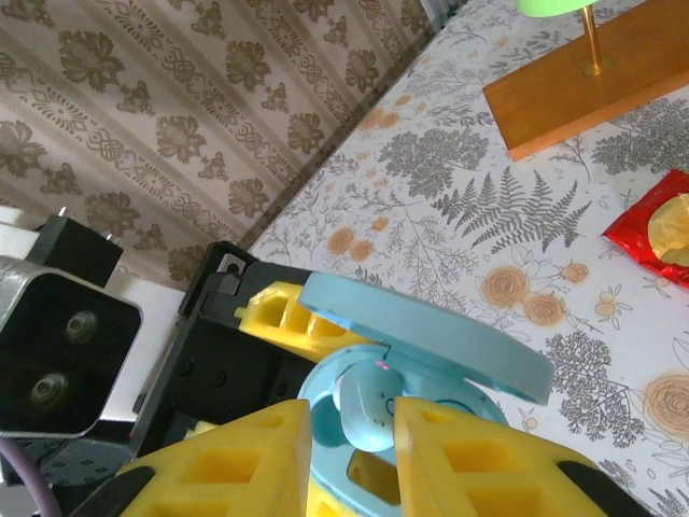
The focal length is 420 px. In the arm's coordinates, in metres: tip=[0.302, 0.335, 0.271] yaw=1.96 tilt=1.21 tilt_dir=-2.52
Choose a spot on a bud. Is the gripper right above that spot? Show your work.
Bud: at (366, 413)
Where the gripper would land: (368, 426)
Gap right in the image ≈ 0.000 m
Gap up in the image ≈ 0.003 m
Image right, in the arm's axes = (cos(yaw), sin(yaw)) = (cos(1.96), sin(1.96)) = (-0.379, 0.925)
Image up, in the arm's axes = (-sin(yaw), cos(yaw)) = (-0.925, -0.379)
Move = gap right * image right + gap up * image up = 0.000 * (-0.379, 0.925) + 0.003 * (-0.925, -0.379) = (-0.003, -0.001) m
New position = tip + move = (0.302, 0.335) + (-0.003, -0.001) = (0.299, 0.334) m
Length of the move = sqrt((-0.003)^2 + (-0.001)^2) = 0.003 m
Lined up (within 0.02 m)? 0.003 < 0.02, so yes
